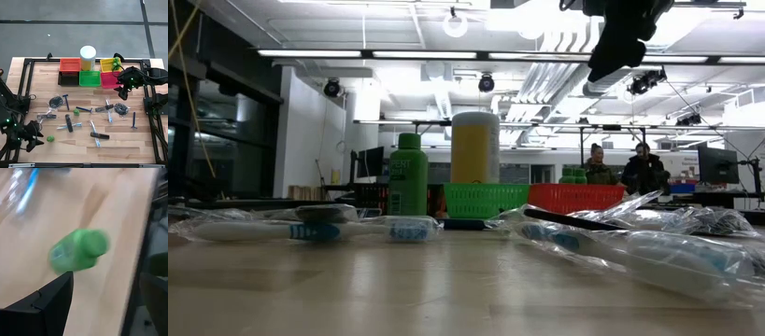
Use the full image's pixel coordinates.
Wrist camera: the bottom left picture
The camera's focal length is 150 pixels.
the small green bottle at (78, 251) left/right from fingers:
2.3 cm left
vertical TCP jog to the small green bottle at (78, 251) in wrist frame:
1.2 cm up
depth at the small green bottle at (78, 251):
13.2 cm
